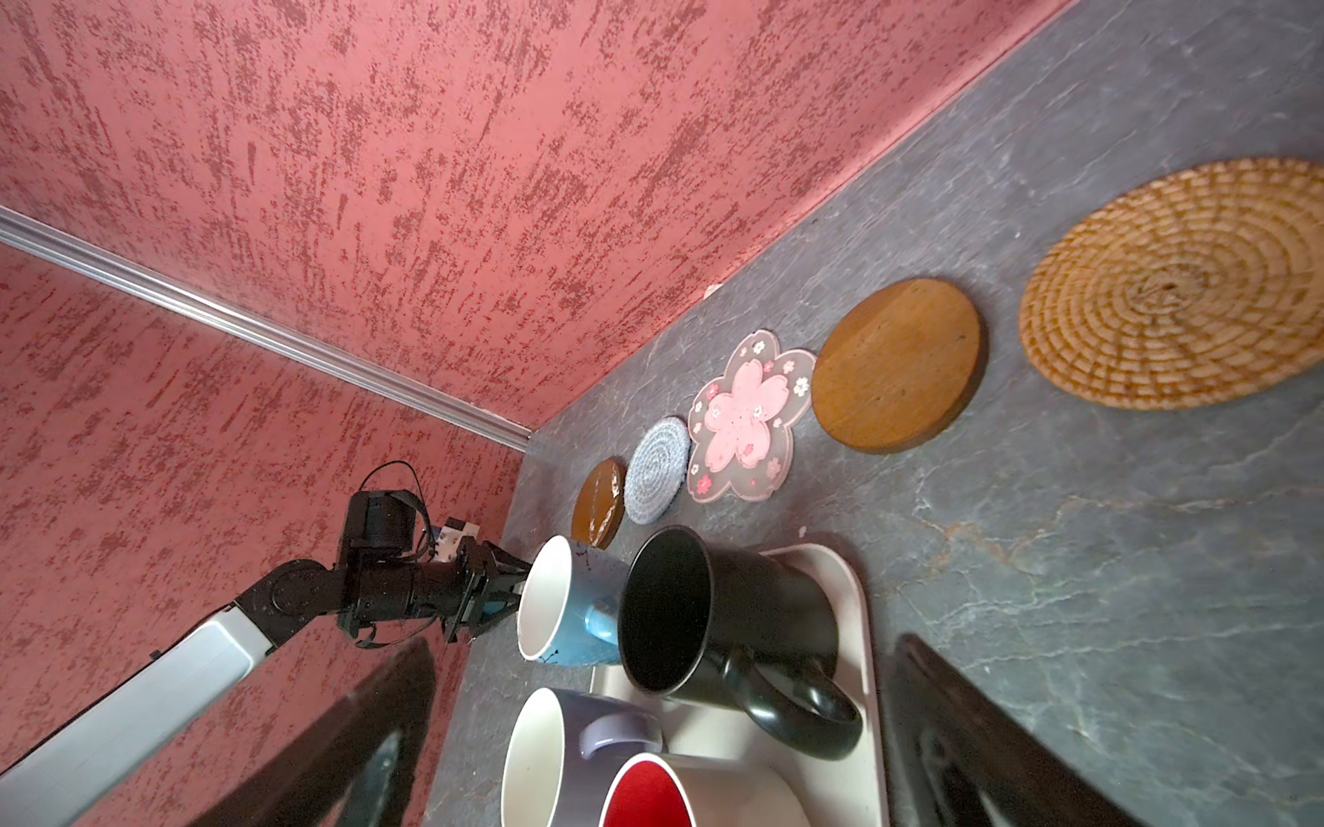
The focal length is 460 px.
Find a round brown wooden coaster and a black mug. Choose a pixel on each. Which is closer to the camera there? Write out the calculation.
Round brown wooden coaster: pixel (903, 357), depth ≈ 28.4 cm
Black mug: pixel (724, 621), depth ≈ 21.6 cm
Comparison: 21.6 < 28.4
Closer to the camera: black mug
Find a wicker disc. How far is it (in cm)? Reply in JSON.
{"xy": [1174, 300], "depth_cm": 19.6}
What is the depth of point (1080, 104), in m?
0.264
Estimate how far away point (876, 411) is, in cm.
28.6
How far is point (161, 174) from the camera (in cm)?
53.3
